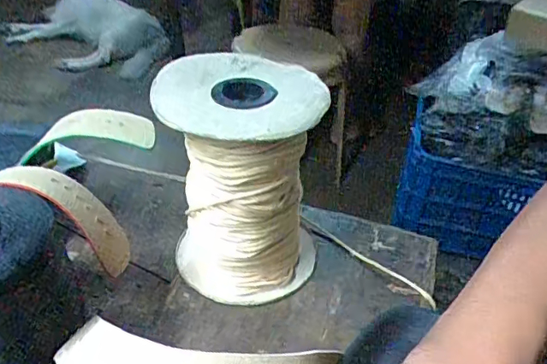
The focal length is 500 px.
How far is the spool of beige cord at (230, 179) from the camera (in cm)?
33.5
